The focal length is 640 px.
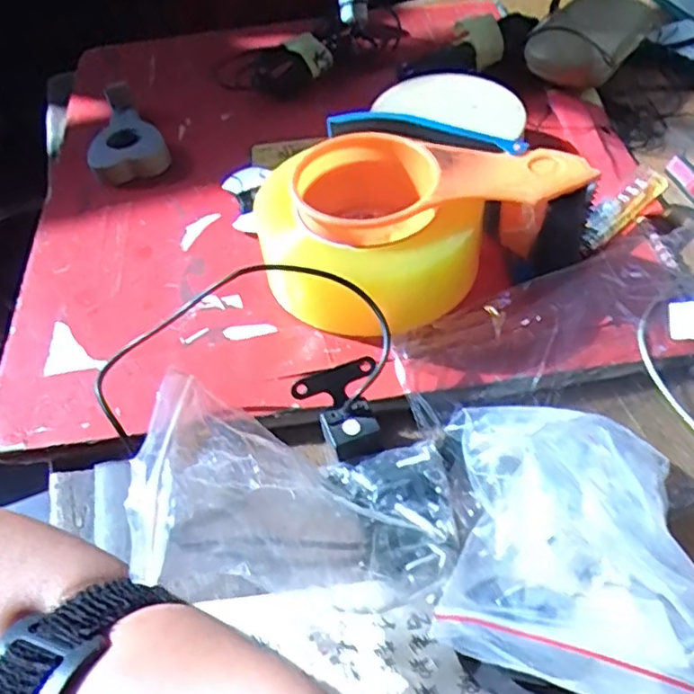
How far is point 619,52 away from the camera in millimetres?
486

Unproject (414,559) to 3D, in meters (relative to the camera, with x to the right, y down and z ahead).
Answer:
(0.028, 0.088, 0.265)

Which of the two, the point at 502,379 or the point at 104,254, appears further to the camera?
the point at 104,254

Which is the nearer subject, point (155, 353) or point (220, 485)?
point (220, 485)

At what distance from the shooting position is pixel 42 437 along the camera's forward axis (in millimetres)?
312

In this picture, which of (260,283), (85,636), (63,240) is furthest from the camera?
(63,240)

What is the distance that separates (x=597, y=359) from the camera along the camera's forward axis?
12.74 inches

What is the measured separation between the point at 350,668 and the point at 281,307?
185 millimetres

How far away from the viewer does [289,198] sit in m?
0.34

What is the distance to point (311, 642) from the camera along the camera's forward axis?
25.4cm

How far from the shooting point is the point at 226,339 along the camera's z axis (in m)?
0.35

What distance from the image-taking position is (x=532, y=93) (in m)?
0.49

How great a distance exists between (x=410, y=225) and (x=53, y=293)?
216 mm

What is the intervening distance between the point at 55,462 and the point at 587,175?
0.988ft

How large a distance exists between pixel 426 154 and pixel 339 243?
7.1 cm

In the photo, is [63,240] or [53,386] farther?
[63,240]

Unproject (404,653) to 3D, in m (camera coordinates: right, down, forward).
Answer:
(0.023, 0.122, 0.255)

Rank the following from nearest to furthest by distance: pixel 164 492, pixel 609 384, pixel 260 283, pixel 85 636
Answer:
pixel 85 636 < pixel 164 492 < pixel 609 384 < pixel 260 283

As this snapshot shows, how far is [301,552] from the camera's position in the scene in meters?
0.27

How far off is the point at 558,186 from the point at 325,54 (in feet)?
0.90

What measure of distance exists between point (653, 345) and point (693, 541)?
96 millimetres

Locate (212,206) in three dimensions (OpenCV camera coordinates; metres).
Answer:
(-0.089, -0.093, 0.422)

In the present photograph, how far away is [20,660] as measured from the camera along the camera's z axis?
19.0 centimetres
